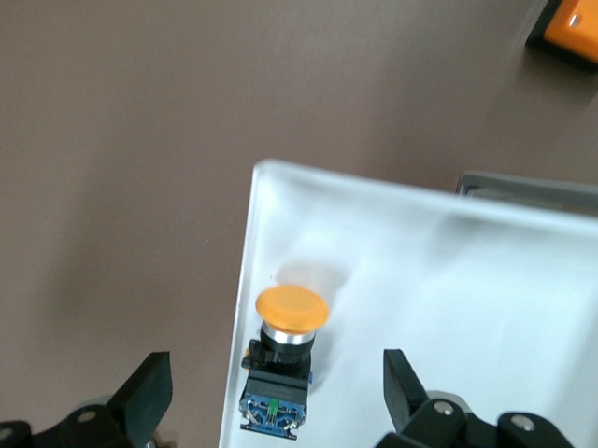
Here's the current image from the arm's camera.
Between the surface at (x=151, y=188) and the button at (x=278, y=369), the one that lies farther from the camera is the surface at (x=151, y=188).
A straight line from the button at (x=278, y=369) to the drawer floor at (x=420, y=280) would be 12.1 cm long.
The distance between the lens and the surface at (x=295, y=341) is 25.5 cm.
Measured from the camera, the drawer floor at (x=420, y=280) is 25.0 cm away.
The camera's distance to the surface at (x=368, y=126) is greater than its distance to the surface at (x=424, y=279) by 14.5 cm.
